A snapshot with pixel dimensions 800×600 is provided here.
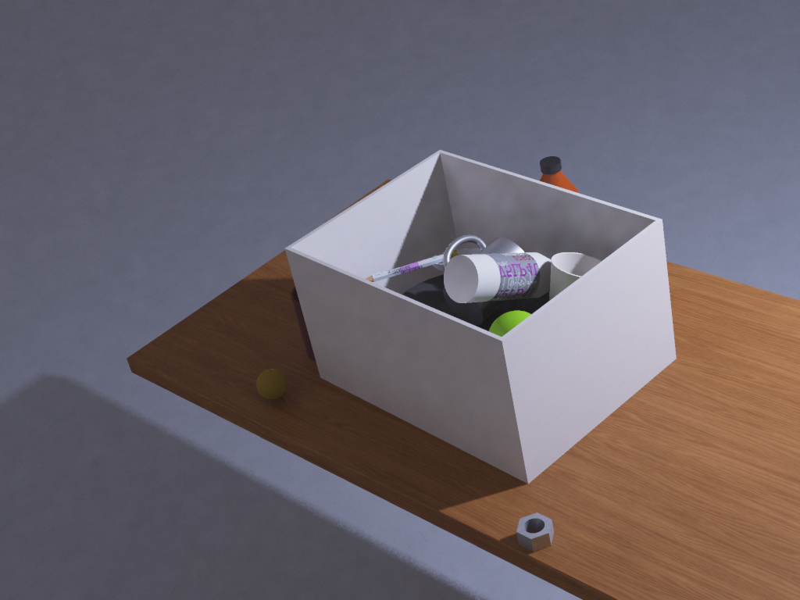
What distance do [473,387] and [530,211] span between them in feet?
1.109

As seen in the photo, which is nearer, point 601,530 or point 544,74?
point 601,530

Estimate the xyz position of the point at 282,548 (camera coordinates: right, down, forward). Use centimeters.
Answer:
(-22.4, 47.4, 266.4)

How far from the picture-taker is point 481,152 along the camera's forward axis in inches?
150.79

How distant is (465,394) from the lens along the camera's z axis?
173.1cm

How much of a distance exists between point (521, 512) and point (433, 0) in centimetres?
337.7

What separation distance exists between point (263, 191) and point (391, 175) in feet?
1.192

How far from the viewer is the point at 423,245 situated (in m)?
2.057

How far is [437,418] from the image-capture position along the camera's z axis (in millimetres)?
1812

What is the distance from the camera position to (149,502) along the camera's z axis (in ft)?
9.362

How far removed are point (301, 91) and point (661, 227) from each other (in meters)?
2.761

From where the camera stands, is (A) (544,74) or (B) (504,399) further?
(A) (544,74)

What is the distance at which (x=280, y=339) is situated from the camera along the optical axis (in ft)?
6.885

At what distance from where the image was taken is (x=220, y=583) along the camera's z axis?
2.618 meters

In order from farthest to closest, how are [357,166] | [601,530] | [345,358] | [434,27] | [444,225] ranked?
[434,27], [357,166], [444,225], [345,358], [601,530]

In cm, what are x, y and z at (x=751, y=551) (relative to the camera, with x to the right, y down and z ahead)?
(39.4, 28.2, 156.6)

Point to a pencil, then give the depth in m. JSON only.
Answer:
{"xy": [408, 267], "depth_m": 1.958}

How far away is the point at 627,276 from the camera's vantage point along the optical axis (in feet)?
5.726
